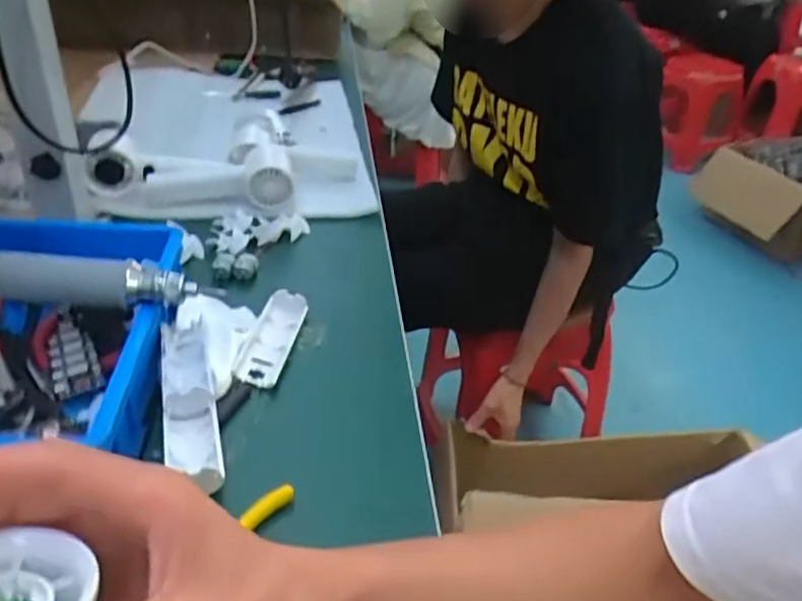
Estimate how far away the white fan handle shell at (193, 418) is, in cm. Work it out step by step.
Opposite edges: (193, 324), (210, 494)
Real span ≈ 12.0 cm
Apparent span = √((210 − 193)² + (494 − 324)²) = 171 px
Focal length ≈ 650 px
Depth = focal length × real span / apparent span = 650 × 12.0 / 171 = 45.6 cm
